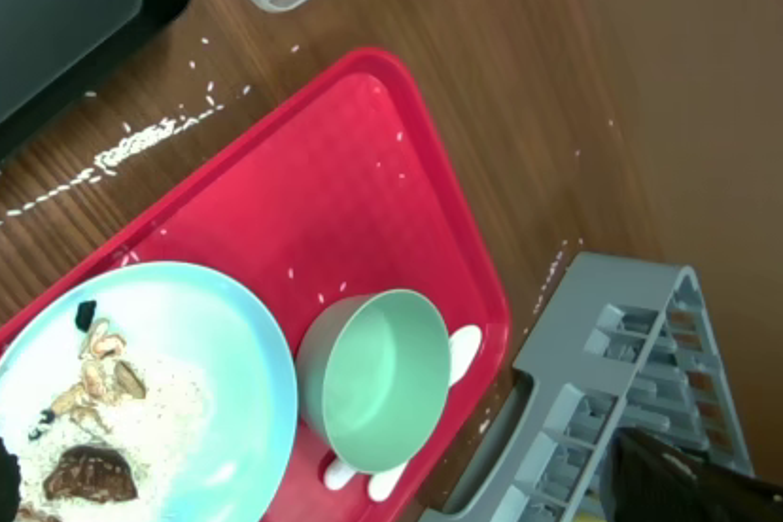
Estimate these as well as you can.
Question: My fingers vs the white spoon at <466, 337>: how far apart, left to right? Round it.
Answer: Right by 5 inches.

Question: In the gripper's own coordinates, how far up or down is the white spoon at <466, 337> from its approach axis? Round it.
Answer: Down by 9 inches.

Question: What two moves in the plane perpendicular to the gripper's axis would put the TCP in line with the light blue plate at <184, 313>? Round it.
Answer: Left by 3 inches, then down by 4 inches.

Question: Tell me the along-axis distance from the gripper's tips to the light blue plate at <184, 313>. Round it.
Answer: 9 inches.

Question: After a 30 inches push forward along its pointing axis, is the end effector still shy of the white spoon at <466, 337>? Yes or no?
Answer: No.

